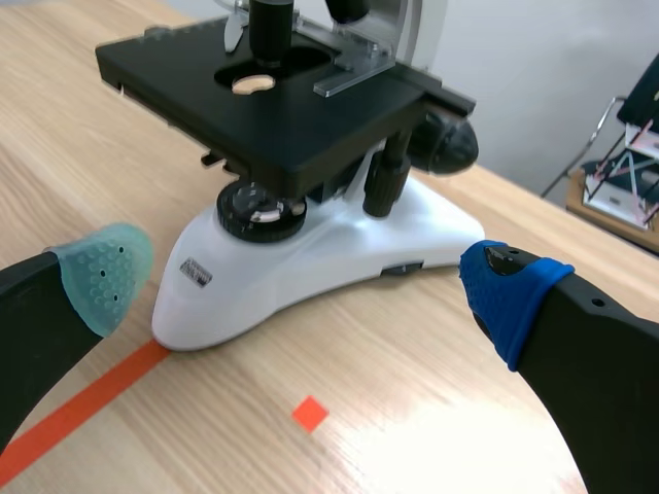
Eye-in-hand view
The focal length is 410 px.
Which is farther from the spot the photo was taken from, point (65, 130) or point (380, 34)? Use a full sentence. In terms of distance to the camera, between point (65, 130) and point (380, 34) the larger belongs to point (65, 130).
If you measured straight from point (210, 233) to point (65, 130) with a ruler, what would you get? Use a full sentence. A straight line from point (210, 233) to point (65, 130) would be 29 cm long.
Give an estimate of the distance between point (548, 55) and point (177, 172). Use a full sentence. The estimated distance from point (177, 172) to point (548, 55) is 117 cm.
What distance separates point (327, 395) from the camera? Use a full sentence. The range from the camera to point (327, 395) is 29 cm.
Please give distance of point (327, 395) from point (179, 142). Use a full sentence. From point (327, 395) to point (179, 142) it is 33 cm.
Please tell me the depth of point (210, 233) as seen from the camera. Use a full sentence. In camera coordinates, point (210, 233) has a depth of 29 cm.
